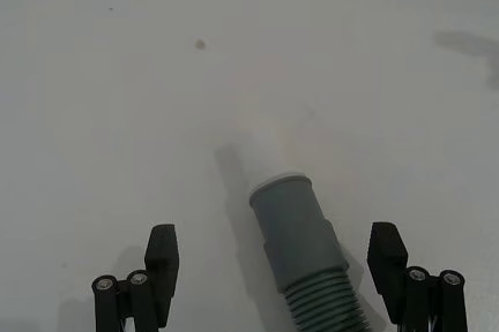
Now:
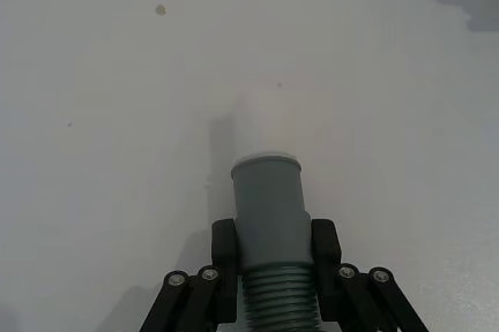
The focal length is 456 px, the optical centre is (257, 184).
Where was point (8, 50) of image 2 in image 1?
[65, 86]
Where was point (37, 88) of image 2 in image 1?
[90, 120]
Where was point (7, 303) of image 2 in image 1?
[65, 318]
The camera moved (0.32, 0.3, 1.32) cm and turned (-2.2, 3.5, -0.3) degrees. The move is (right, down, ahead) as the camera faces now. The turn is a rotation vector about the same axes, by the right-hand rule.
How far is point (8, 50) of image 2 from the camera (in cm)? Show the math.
Match in image 1: (65, 86)
Lens distortion: small
Corrected for the turn = (65, 86) rotated by (2.2, -3.5, 0.3) degrees = (30, 63)
Shift in x = 30 - 8 = 22 px
Pixels from centre = 30 - 257 = -227 px
Depth = (focal length × move right - pixels from centre × move ahead) / shift = (456 × 0.32 - (-227) × 1.32) / 22 = (145.92 - (-299.64)) / 22 = 445.56 / 22 = 20.3 cm
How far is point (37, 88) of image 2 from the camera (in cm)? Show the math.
Match in image 1: (90, 120)
Lens distortion: small
Corrected for the turn = (90, 120) rotated by (2.2, -3.5, 0.3) degrees = (57, 99)
Shift in x = 57 - 37 = 20 px
Pixels from centre = 57 - 257 = -200 px
Depth = (focal length × move right - pixels from centre × move ahead) / shift = (456 × 0.32 - (-200) × 1.32) / 20 = (145.92 - (-264)) / 20 = 409.92 / 20 = 20.5 cm
